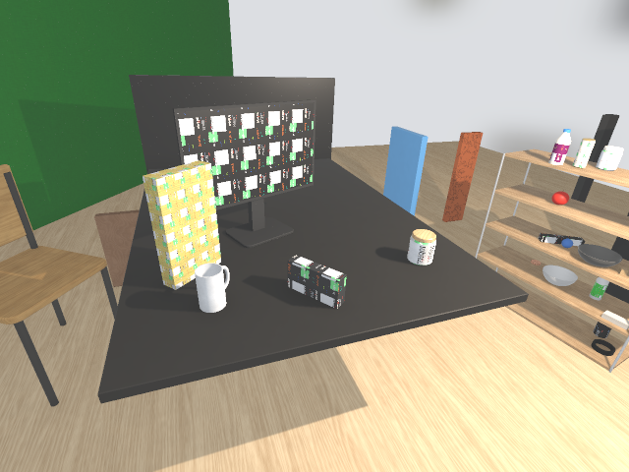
Input: The jar near <422, 247> from the box near <316, 281>, distance? Tell me briefly.
Output: Approximately 39.0 cm.
Input: I need to know which of the box near <316, 281> and the monitor near <251, 156> is farther from the camera. Tell me briefly.
Output: The monitor.
Input: Who's closer to the camera, the jar near <422, 247> or pixel <207, 266>? Tell me briefly.
Output: Looks like pixel <207, 266>.
Input: Does pixel <619, 251> lie beyond 80 cm of the camera?
Output: yes
